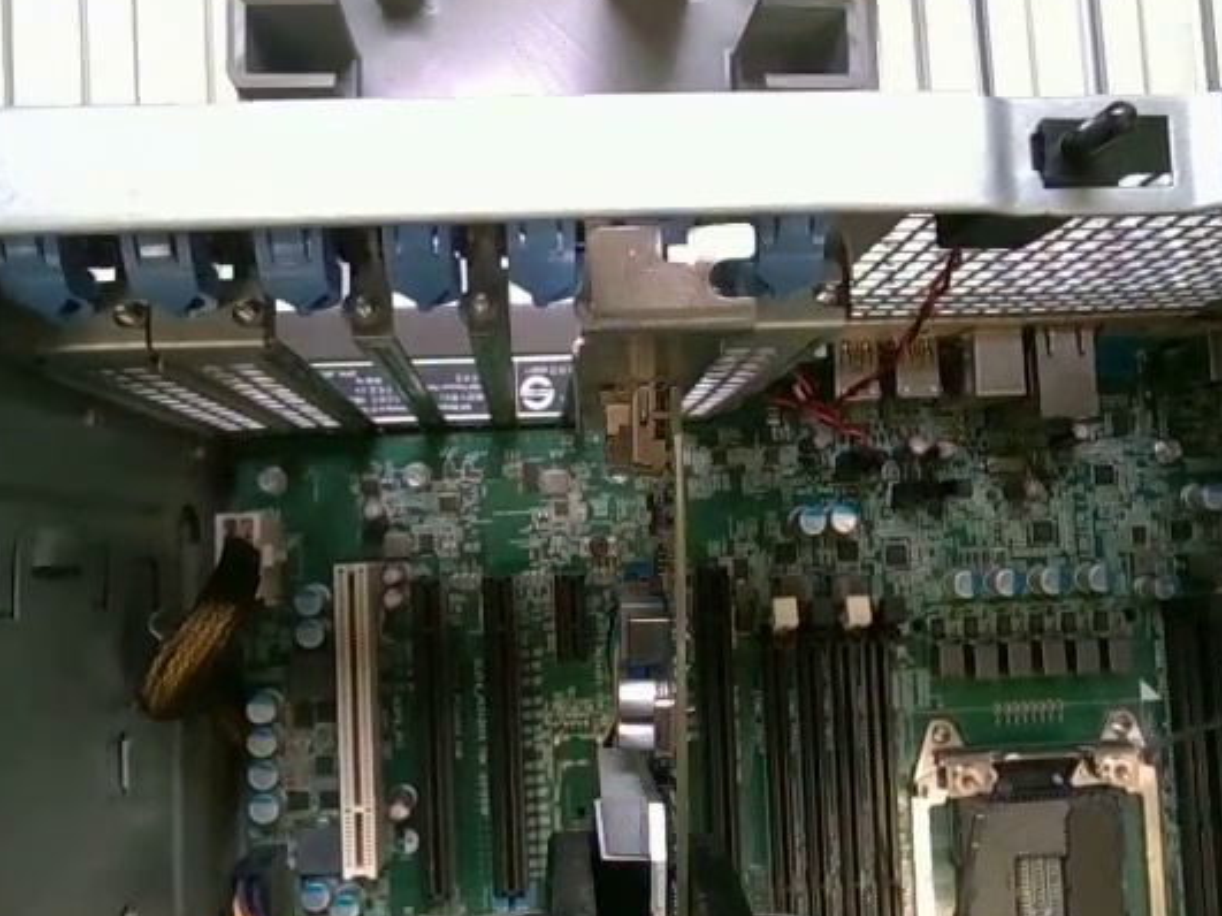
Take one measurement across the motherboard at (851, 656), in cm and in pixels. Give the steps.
Actual size ≈ 27.0 cm
Edge pixels: (272, 604), (1168, 685)
Apparent size = √((1168 − 272)² + (685 − 604)²) = 900 px
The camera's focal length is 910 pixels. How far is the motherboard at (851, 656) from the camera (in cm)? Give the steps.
Distance = focal length × actual size ÷ apparent size = 910 × 27.0 ÷ 900 = 27.3 cm
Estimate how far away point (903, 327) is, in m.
0.247
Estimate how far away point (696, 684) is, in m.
0.264
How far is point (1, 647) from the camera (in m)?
0.158
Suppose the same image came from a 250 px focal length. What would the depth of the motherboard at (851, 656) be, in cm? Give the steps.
Distance = focal length × actual size ÷ apparent size = 250 × 27.0 ÷ 900 = 7.5 cm
